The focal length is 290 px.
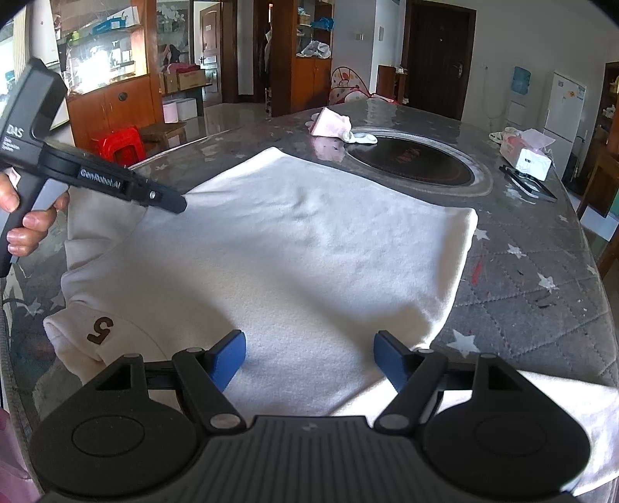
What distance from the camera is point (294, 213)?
0.866ft

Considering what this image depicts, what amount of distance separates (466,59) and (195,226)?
14.856ft

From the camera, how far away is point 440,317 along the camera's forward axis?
0.572 feet

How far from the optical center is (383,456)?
0.045 m

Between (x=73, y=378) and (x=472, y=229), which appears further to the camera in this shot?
(x=472, y=229)

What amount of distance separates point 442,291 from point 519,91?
429.8 cm

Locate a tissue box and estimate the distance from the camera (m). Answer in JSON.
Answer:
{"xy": [524, 155], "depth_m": 0.430}

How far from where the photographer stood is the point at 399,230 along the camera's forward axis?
0.252 metres

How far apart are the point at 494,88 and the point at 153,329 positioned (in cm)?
449.9

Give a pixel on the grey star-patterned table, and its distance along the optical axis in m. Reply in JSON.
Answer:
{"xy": [533, 262], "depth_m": 0.236}

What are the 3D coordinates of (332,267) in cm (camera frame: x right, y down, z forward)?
(1.7, 0.0, 21.1)

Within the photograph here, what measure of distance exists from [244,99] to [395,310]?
4.857m

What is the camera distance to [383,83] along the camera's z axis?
3.214 metres

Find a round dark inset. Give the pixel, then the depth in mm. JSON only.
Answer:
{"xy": [410, 162], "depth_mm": 419}

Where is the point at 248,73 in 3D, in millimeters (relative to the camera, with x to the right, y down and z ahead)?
(-948, -3053, 3718)

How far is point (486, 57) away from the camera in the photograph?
8.482 ft

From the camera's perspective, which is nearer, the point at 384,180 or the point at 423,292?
the point at 423,292

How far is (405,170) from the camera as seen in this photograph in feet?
1.266

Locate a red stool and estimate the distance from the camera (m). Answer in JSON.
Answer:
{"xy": [120, 145], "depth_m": 1.357}

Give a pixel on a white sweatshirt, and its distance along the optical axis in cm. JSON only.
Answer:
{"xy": [310, 255], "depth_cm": 22.0}

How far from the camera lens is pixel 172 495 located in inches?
1.28
